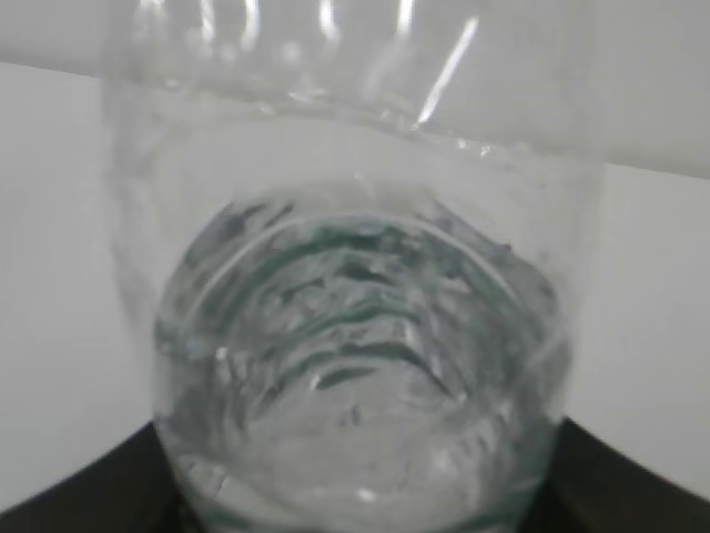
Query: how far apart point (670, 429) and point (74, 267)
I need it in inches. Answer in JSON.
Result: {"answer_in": 11.1}
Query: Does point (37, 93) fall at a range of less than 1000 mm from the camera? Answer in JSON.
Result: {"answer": true}
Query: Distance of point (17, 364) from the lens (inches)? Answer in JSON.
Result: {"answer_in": 9.0}
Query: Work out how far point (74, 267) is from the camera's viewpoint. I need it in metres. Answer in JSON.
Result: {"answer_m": 0.280}
